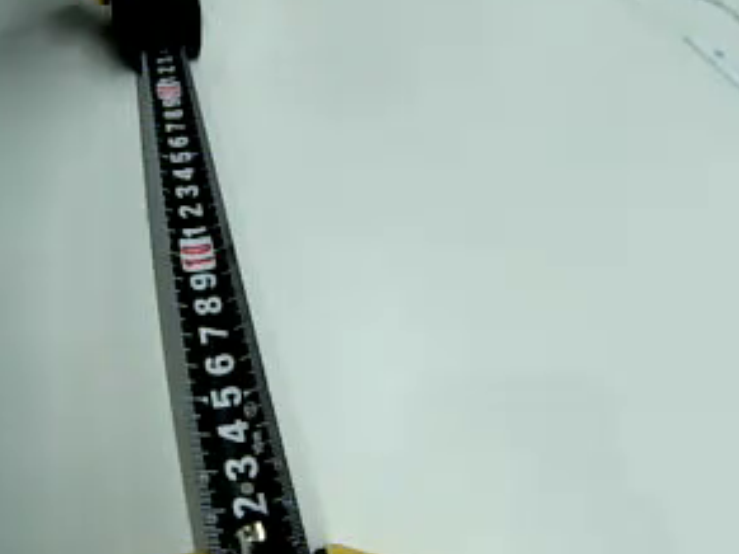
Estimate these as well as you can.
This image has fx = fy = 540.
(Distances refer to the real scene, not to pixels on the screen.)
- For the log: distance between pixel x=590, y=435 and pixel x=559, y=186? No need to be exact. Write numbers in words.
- ten centimetres
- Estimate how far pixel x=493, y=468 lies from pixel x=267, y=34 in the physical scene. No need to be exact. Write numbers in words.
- twenty-three centimetres
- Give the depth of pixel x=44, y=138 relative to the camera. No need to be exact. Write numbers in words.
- twenty centimetres
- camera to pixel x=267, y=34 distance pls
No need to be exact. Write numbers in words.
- twenty-five centimetres
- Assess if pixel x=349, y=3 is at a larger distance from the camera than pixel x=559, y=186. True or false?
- true
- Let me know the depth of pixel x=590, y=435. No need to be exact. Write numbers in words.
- fifteen centimetres
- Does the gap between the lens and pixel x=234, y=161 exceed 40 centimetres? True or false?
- false
